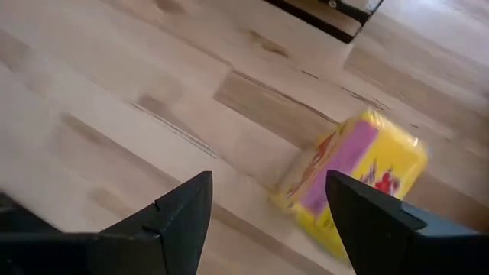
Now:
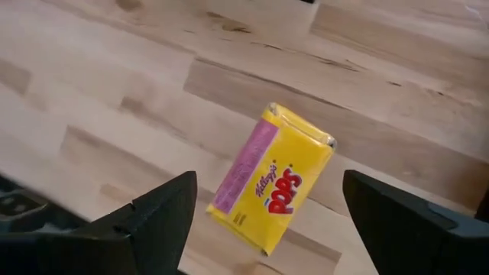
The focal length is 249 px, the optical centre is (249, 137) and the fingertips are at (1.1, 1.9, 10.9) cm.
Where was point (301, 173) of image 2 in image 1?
[400, 175]
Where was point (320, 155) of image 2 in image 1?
[416, 160]
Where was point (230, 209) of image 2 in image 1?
[321, 210]
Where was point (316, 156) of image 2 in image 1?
[413, 160]
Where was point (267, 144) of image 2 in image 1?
[368, 144]
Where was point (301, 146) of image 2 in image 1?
[400, 149]
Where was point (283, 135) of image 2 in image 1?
[382, 138]
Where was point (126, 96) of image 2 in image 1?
[146, 94]
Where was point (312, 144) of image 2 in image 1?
[409, 150]
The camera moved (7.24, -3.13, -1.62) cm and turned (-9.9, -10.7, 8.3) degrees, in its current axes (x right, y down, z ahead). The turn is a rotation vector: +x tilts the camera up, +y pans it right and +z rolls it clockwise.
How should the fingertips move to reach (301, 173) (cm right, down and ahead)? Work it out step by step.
Same point in image 1: (400, 175)
Lens distortion: small
Corrected for the turn = (400, 175) rotated by (9.9, 10.7, -8.3) degrees = (473, 105)
Disparity in x = 473 − 301 = 172 px
Pixels from centre = 473 − 249 = 224 px
Depth = (focal length × move right − pixels from centre × move ahead) / disparity = (249 × 7.24 − 224 × (-1.62)) / 172 = (1802.76 − (-362.88)) / 172 = 2165.64 / 172 = 12.6 cm
Right of the camera = (x − centre x) × depth / focal length = (301 − 249) × 12.6 / 249 = 2.6 cm
Down from the camera = (y − centre y) × depth / focal length = (173 − 137) × 12.6 / 249 = 1.8 cm
Offset = (right, down, depth) − fingertips = (2.6, 1.8, 12.6) − (1.1, 1.9, 10.9) = (1.5, -0.1, 1.7) cm
Would closing now pinch that exact spot? no
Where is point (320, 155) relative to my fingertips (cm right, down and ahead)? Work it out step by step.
Same point in image 1: (416, 160)
Lens distortion: small
Corrected for the turn = (416, 160) rotated by (9.9, 10.7, -8.3) degrees = (494, 85)
Disparity in x = 494 − 320 = 174 px
Pixels from centre = 494 − 249 = 245 px
Depth = (focal length × move right − pixels from centre × move ahead) / disparity = (249 × 7.24 − 245 × (-1.62)) / 174 = (1802.76 − (-396.9)) / 174 = 2199.66 / 174 = 12.6 cm
Right of the camera = (x − centre x) × depth / focal length = (320 − 249) × 12.6 / 249 = 3.6 cm
Down from the camera = (y − centre y) × depth / focal length = (155 − 137) × 12.6 / 249 = 0.9 cm
Offset = (right, down, depth) − fingertips = (3.6, 0.9, 12.6) − (1.1, 1.9, 10.9) = (2.5, -1.0, 1.7) cm
Would closing now pinch that exact spot? no
